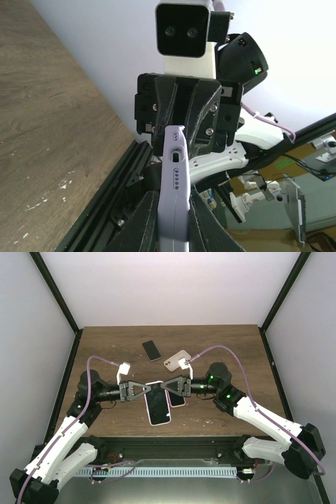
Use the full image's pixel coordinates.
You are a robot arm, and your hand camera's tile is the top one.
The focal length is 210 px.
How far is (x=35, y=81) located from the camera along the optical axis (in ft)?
1.653

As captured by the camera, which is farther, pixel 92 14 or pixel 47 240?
pixel 92 14

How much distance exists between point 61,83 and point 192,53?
530 mm

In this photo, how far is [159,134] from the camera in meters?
0.126

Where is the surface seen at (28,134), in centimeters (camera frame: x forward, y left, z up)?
(41.3, 28.7, -1.4)

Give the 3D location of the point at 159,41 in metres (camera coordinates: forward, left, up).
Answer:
(0.173, 0.009, 0.073)

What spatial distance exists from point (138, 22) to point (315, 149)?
2.568 feet

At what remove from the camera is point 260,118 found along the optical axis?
40.7cm

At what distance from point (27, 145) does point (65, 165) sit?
3.44 inches

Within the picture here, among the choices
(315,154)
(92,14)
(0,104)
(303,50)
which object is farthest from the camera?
(315,154)

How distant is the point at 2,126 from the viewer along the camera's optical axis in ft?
1.229

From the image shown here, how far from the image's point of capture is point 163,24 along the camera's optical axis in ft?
0.536

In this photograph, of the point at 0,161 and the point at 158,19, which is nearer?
the point at 158,19

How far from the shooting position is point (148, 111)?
20.6 centimetres

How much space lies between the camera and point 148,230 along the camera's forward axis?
0.193ft

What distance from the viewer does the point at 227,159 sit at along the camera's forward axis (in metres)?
0.498

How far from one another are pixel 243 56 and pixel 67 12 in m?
0.728
